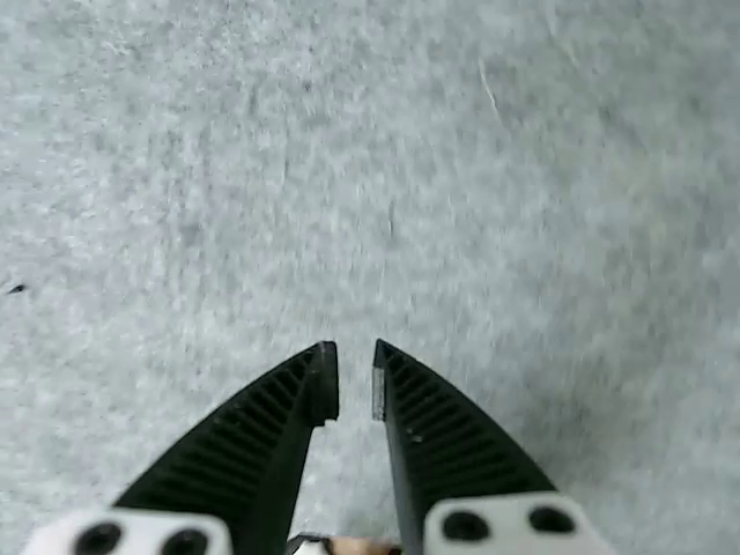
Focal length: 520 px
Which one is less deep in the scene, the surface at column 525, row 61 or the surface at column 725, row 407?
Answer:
The surface at column 525, row 61
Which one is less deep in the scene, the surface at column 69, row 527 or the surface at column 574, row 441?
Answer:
The surface at column 69, row 527
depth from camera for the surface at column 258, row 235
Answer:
0.230 metres
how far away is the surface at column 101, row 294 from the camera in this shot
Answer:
0.247 metres
